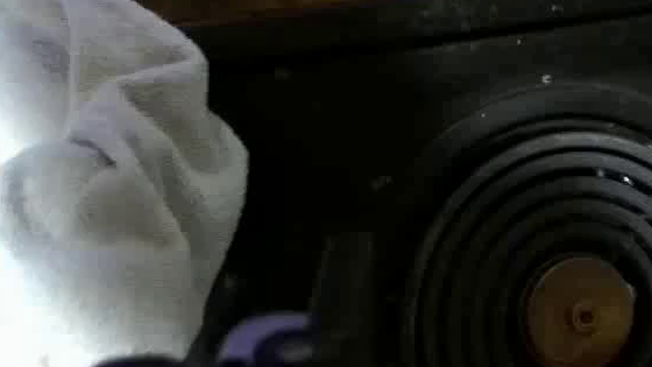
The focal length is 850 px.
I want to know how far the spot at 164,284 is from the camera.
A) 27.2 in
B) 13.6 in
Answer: B
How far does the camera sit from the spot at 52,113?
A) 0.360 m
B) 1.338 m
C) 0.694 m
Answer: A
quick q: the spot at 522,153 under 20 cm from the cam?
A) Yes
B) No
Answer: B
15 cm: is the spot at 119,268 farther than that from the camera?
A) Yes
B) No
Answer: A
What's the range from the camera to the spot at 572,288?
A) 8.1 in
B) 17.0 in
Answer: B
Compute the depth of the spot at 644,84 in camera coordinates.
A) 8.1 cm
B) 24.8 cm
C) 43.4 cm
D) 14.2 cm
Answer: C
